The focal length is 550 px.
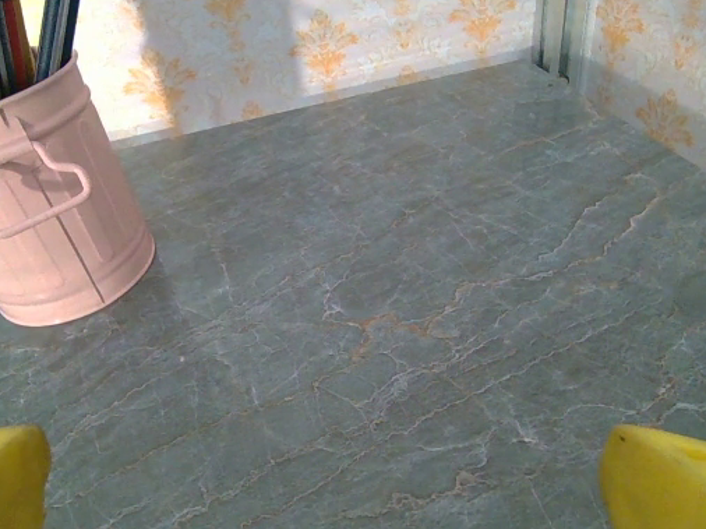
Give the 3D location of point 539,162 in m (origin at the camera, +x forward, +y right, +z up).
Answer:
(0.340, 0.114, 0.063)

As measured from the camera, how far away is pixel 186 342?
0.835 ft

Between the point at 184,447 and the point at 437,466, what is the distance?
0.317ft

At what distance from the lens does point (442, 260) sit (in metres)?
0.28

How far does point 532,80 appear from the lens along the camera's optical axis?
0.44m

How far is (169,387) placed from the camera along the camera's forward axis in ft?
0.77

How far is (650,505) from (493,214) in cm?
23.1

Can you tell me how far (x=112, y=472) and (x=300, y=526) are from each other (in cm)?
7.9

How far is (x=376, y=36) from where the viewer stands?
0.47 m

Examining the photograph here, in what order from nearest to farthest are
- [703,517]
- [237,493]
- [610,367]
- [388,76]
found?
1. [703,517]
2. [237,493]
3. [610,367]
4. [388,76]

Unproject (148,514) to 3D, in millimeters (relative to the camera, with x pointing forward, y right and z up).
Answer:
(191, -73, -89)

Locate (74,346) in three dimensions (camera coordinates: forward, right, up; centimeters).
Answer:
(26.2, -13.7, -4.1)

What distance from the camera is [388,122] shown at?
41.1cm

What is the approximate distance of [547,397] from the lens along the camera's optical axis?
0.21 metres

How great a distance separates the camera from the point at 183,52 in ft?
1.43

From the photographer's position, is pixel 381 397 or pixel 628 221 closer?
pixel 381 397

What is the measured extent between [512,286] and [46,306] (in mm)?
230

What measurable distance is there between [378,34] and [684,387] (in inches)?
14.45

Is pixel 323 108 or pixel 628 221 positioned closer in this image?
pixel 628 221

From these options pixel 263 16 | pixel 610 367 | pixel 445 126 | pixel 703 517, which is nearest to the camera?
pixel 703 517

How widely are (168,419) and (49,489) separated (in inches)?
1.93

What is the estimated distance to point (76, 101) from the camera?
0.24 m
